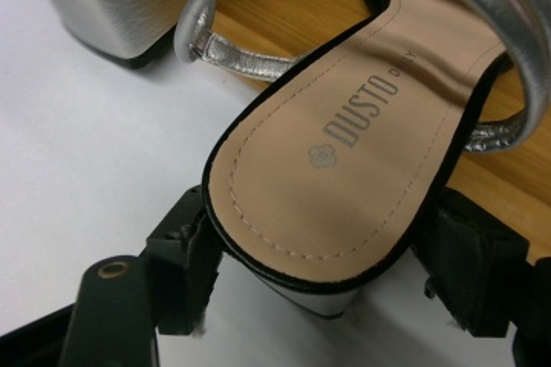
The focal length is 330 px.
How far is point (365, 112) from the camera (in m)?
0.09
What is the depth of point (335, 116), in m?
0.09
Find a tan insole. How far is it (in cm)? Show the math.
Location: (328, 159)
Opposite edges: (300, 73), (423, 196)
Size in pixels = √((423 - 300)² + (196 - 73)²) = 174 px
Real size ≈ 4.6 cm
Distance from the camera = focal length × real size / size in pixels = 330 × 4.6 / 174 = 8.7 cm
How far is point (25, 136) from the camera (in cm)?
15.5
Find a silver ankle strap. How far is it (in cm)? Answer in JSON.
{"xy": [527, 20], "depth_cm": 6.7}
